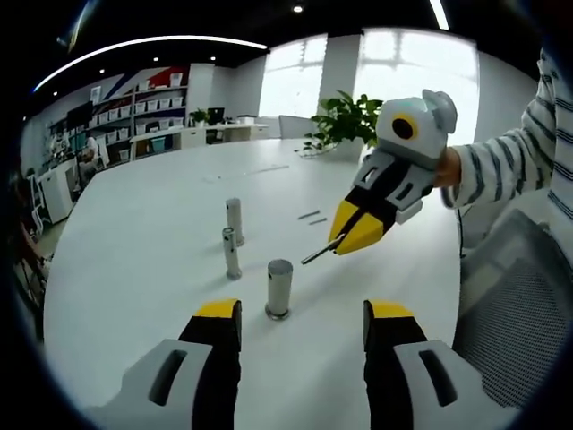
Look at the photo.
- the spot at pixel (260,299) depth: 186 millimeters
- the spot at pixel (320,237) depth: 298 millimeters
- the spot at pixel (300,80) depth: 2869 millimeters
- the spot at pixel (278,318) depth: 166 millimeters
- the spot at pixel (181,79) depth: 3195 millimeters
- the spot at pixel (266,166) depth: 622 millimeters
